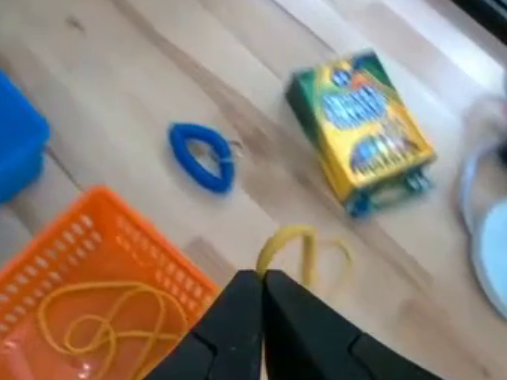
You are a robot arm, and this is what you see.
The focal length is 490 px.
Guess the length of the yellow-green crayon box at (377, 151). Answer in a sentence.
The maximum extent of the yellow-green crayon box at (377, 151) is roughly 11.5 cm.
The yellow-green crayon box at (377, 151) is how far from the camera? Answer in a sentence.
In camera coordinates, the yellow-green crayon box at (377, 151) has a depth of 34.5 cm.
